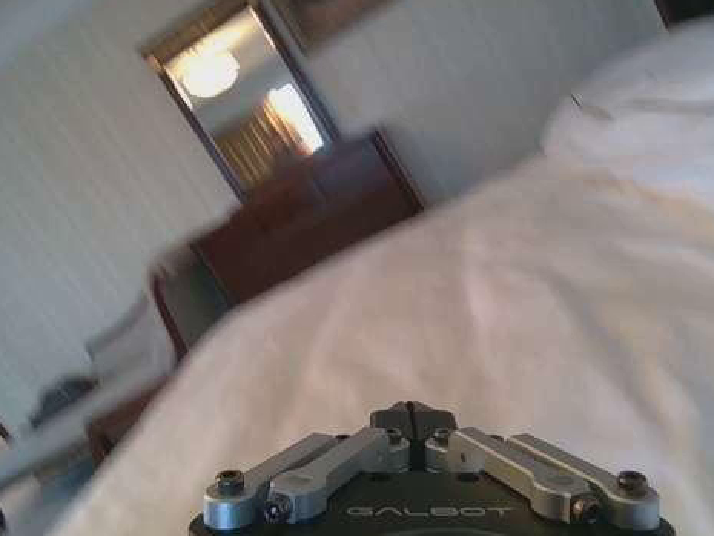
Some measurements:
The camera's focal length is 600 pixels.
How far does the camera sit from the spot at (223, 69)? I'd estimate 3.32 m.
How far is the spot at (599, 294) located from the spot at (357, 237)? Close to 2.49 m.
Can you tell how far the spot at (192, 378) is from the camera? The depth is 1.29 m.
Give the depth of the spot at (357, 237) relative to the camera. 3.06 m.
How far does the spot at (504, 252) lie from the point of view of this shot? Depth: 0.83 m.
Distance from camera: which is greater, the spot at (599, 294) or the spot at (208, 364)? The spot at (208, 364) is more distant.
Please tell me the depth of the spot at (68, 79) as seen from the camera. I'd estimate 3.43 m.
